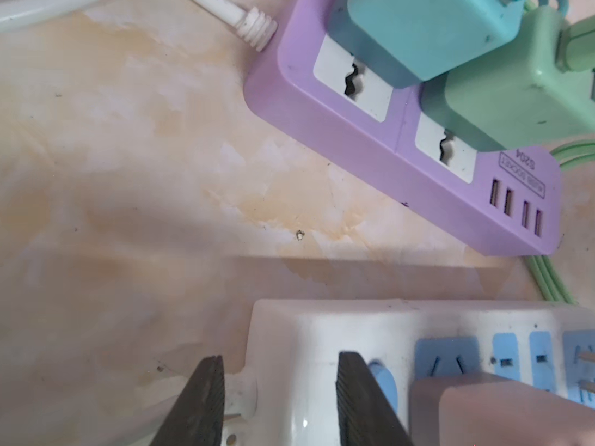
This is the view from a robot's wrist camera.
### Sweeping sideways from the photo's centre, which direction gets you to the white power strip at pixel (517, 340) before you hit the edge, right or left?
right

### The plug at pixel (509, 99) lands on which side, right or left, if the image is flipped side-to-side?
left

### Sorting the image centre and the plug at pixel (509, 99) by x ascending, which comes first, the object or the centre?
the centre

